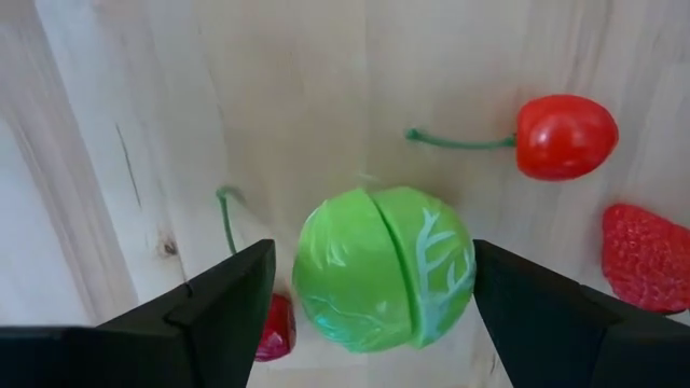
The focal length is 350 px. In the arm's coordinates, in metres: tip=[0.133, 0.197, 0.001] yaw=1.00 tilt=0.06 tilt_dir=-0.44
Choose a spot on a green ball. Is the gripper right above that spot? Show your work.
Green ball: at (385, 267)
Where the gripper would land: (380, 258)
Gap right in the image ≈ 0.000 m
Gap up in the image ≈ 0.008 m (as if seen from straight overhead; perspective puts the point's pixel below the landing spot)
Image right, in the arm's axes = (cos(yaw), sin(yaw)) = (cos(1.00), sin(1.00)) = (0.540, 0.841)
Image up, in the arm's axes = (-sin(yaw), cos(yaw)) = (-0.841, 0.540)
Move = gap right × image right + gap up × image up = 0.000 × (0.540, 0.841) + 0.008 × (-0.841, 0.540) = (-0.007, 0.004) m
Target = tip + move = (0.133, 0.197) + (-0.007, 0.004) = (0.126, 0.201) m
Distance to move = √((-0.007)² + 0.004²) = 0.008 m
Lined up (within 0.02 m)? 0.008 < 0.02, so yes
